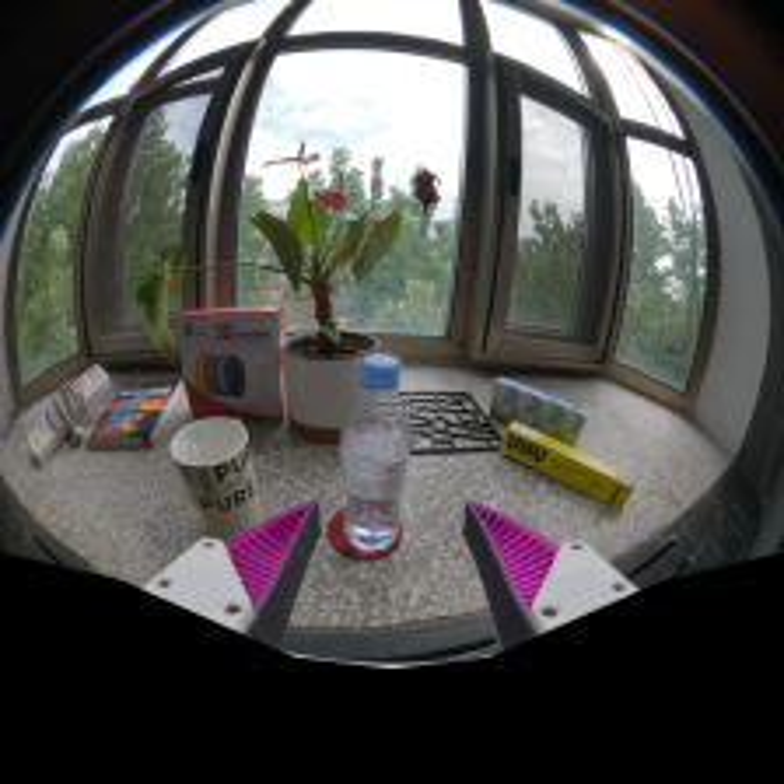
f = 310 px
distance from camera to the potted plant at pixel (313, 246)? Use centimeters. 47.8 centimeters.
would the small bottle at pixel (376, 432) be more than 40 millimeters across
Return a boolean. True
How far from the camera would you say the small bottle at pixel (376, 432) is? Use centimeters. 23.7 centimeters.
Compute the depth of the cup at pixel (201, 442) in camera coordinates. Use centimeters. 29.3 centimeters.
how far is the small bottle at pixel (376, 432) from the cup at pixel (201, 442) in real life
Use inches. 8.4 inches.
